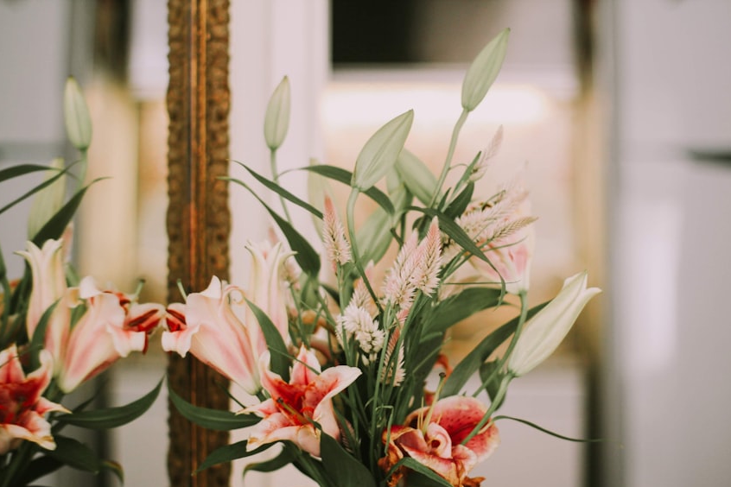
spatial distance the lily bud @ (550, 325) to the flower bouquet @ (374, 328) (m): 0.173
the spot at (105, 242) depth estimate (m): 1.246
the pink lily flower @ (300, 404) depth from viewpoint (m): 1.022
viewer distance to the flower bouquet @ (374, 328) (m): 1.017
